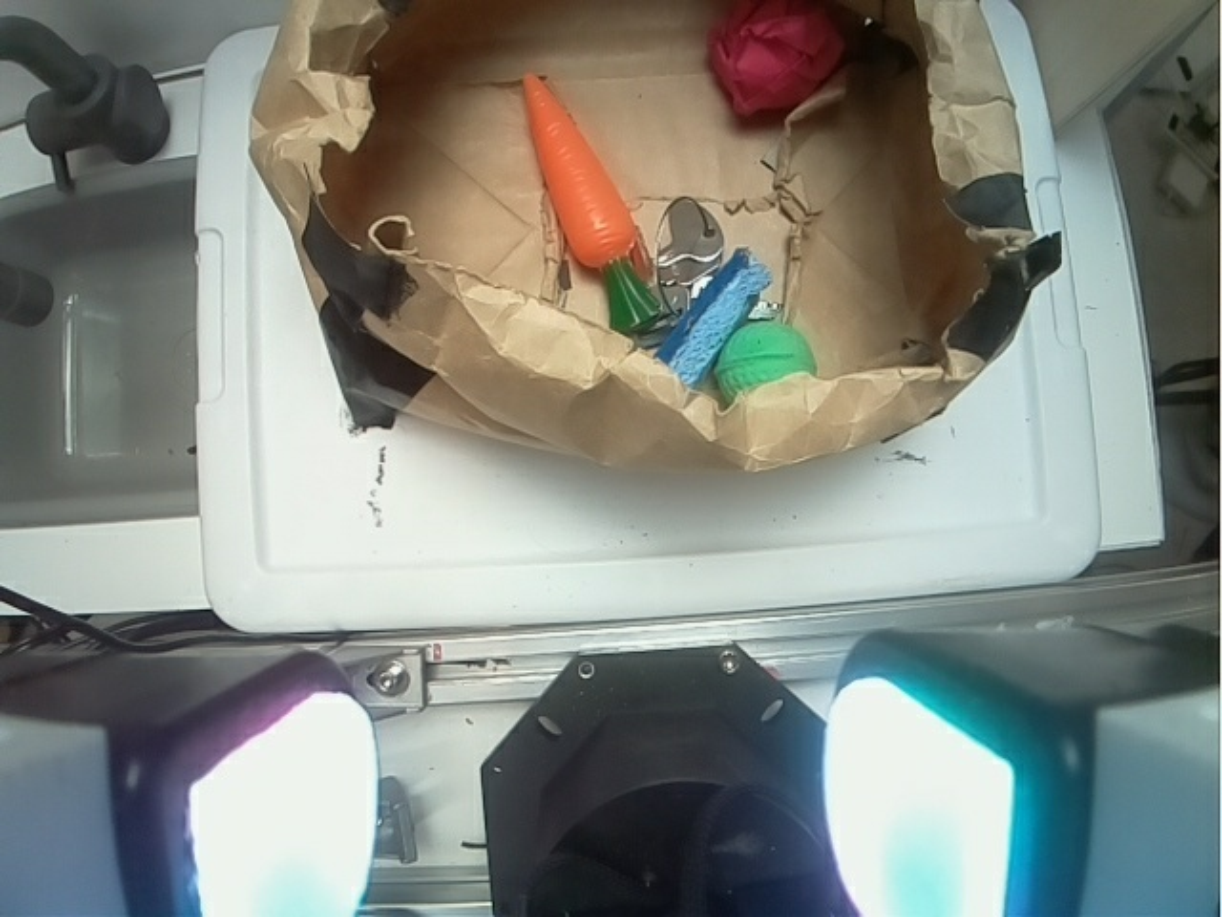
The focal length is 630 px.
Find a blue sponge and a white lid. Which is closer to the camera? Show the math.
Blue sponge: pixel (716, 316), depth: about 25.4 cm
White lid: pixel (631, 526), depth: about 29.9 cm
Comparison: 25.4 < 29.9
Closer to the camera: blue sponge
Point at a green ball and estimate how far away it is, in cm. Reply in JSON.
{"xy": [764, 356], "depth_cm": 24.6}
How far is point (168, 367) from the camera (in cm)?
32.7
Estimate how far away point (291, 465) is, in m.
0.30
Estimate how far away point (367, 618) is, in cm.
30.0
